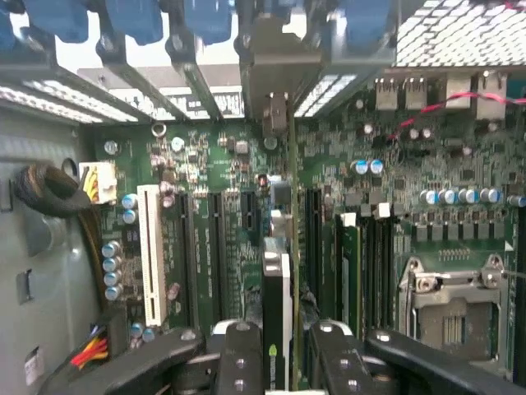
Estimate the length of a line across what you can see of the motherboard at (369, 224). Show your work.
Physical span ≈ 26.8 cm
Opposite edges: (111, 205), (516, 236)
Span in pixels = √((516 - 111)² + (236 - 205)²) = 406 px
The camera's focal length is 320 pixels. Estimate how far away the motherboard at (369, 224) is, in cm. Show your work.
Depth = focal length × physical span / span in pixels = 320 × 26.8 / 406 = 21.1 cm
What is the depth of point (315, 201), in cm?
20.3
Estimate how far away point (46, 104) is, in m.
0.140
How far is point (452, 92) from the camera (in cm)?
17.8
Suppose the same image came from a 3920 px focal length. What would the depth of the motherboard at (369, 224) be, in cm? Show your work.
Depth = focal length × physical span / span in pixels = 3920 × 26.8 / 406 = 258.8 cm
